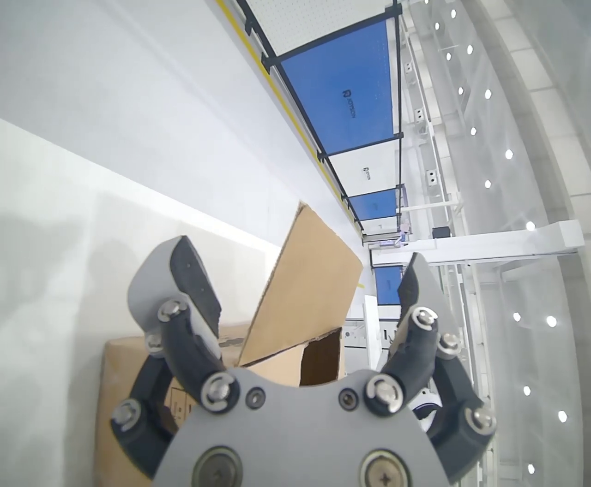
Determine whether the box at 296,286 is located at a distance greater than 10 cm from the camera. yes
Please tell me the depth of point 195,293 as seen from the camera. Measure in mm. ~93 mm
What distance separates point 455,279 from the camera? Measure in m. ~6.057 m
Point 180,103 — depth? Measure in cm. ~106.6 cm
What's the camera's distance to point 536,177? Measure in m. ~3.734 m
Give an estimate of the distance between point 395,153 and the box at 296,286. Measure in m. ~3.462 m
